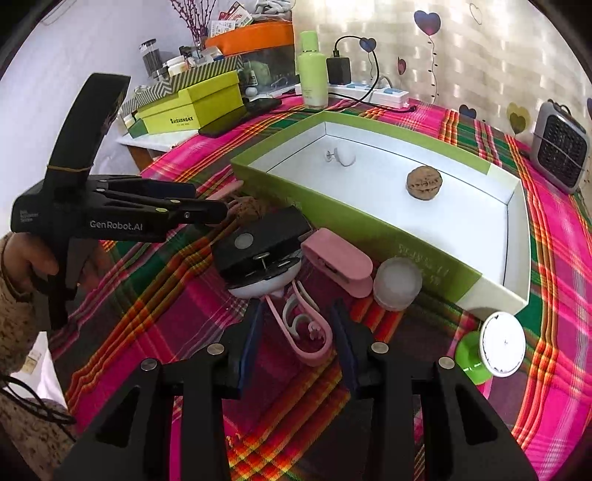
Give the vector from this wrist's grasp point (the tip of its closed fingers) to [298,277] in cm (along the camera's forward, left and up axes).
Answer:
(1.5, -0.1, 1.8)

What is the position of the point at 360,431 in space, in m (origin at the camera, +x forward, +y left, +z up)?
(0.081, -0.032, -0.090)

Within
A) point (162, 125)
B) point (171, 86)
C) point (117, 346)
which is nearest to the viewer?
point (117, 346)

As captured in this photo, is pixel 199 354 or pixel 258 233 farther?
pixel 258 233

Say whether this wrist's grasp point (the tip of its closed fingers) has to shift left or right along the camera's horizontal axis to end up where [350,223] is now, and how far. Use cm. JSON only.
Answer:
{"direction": "right", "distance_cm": 3.3}

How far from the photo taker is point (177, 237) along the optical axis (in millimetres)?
187

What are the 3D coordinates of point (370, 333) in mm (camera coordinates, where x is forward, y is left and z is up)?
(86, -32, -35)

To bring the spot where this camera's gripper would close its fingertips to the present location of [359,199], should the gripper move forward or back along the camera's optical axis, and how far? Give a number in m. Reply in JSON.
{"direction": "forward", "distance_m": 0.052}

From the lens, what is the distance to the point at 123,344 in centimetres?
12.5

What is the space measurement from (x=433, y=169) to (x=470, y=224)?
2.20 inches

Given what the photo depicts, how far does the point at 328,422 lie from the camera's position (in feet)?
0.287

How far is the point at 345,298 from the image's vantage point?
0.428 ft

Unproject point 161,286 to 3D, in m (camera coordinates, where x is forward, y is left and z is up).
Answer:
(0.154, 0.104, -0.030)

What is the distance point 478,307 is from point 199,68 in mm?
567

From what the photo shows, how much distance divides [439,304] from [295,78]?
690 millimetres

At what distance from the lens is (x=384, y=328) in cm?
11.5

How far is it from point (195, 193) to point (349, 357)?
0.216 meters

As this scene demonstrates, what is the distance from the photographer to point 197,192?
0.754 feet

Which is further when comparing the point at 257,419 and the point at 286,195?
the point at 286,195

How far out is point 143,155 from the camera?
0.812m

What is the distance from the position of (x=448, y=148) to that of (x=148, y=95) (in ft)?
1.858

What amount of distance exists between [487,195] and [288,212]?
0.663 ft

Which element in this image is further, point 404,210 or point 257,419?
point 404,210

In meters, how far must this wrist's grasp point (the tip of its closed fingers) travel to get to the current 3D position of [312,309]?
0.012

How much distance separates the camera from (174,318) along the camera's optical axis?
5.38 inches

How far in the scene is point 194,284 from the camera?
152mm

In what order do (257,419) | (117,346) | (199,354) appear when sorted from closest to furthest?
(199,354) → (257,419) → (117,346)
